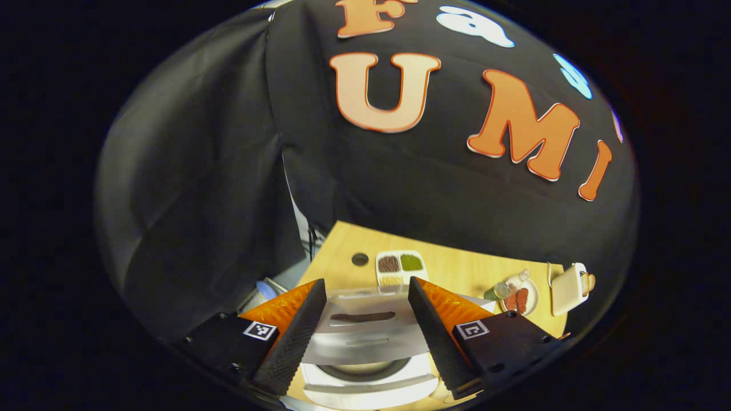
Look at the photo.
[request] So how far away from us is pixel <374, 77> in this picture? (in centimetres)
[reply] 40.8 cm
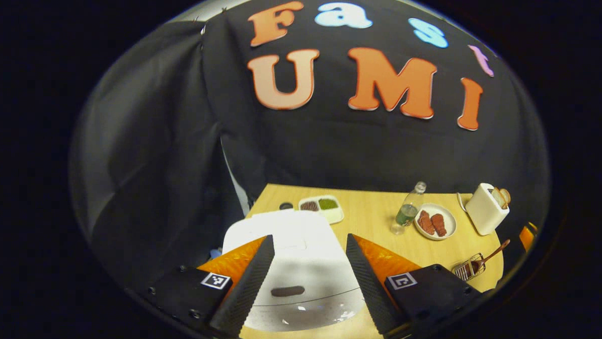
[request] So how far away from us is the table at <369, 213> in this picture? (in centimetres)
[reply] 55.3 cm
